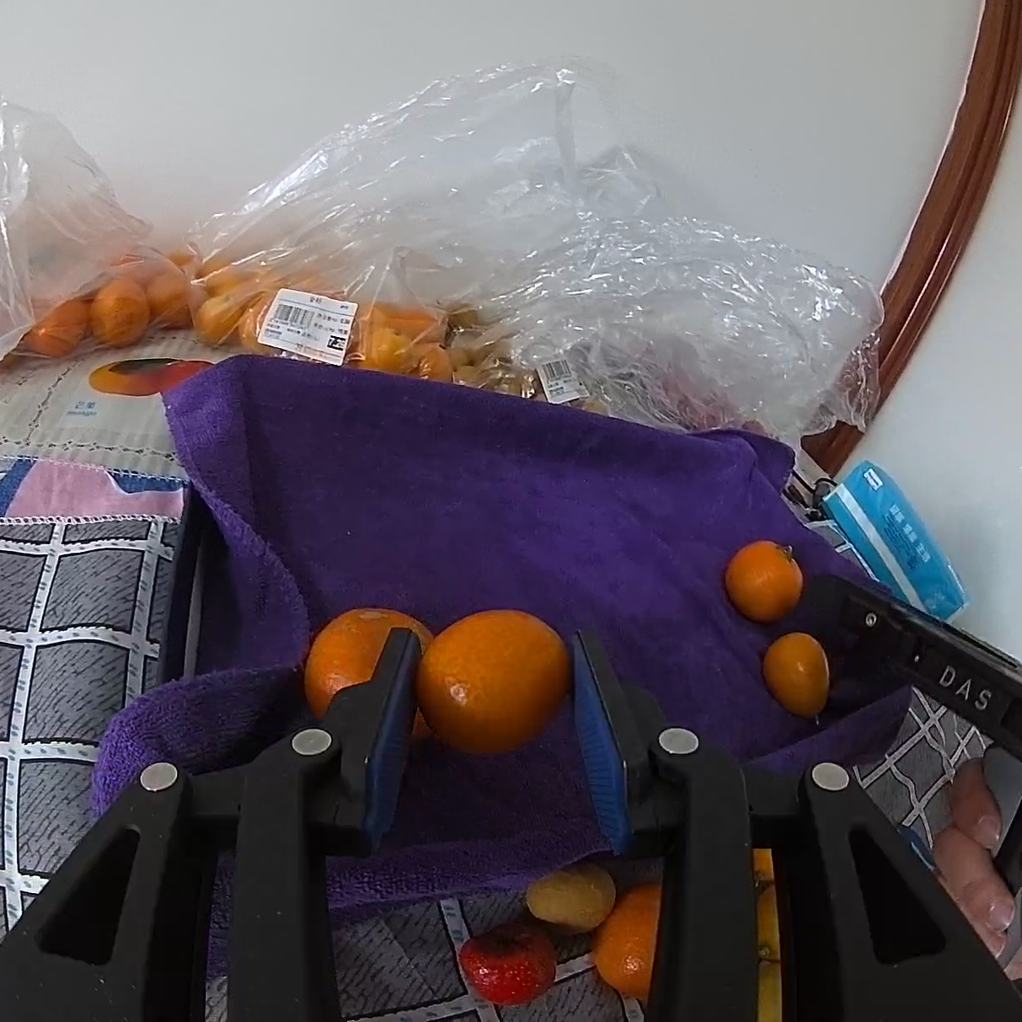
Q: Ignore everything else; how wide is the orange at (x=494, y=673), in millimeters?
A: 31
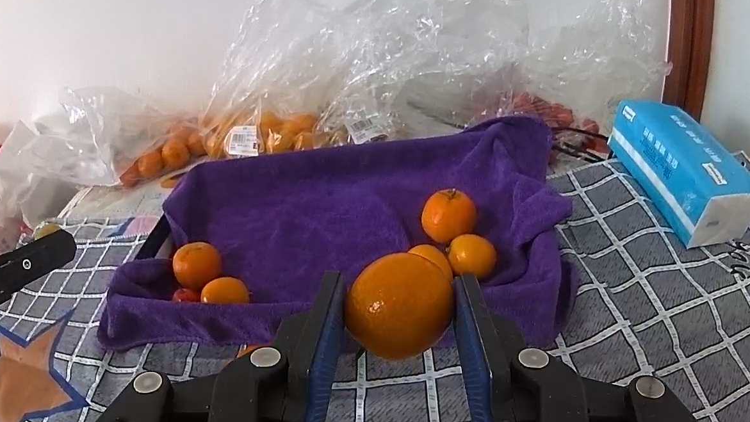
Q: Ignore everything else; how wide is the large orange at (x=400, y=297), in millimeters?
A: 31
